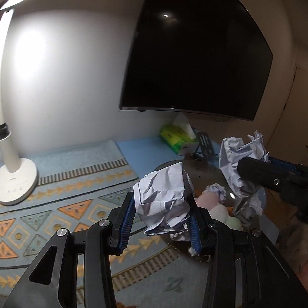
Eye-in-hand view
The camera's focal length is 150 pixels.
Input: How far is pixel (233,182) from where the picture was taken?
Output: 13.9 centimeters
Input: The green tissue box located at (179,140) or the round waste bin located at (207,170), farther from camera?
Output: the green tissue box
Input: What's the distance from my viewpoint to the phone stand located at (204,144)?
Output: 46.6 centimeters
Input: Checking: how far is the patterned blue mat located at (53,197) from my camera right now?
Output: 25.9 centimeters
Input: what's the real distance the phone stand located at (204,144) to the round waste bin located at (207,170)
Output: 12.0 centimeters
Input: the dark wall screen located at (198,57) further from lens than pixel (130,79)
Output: yep
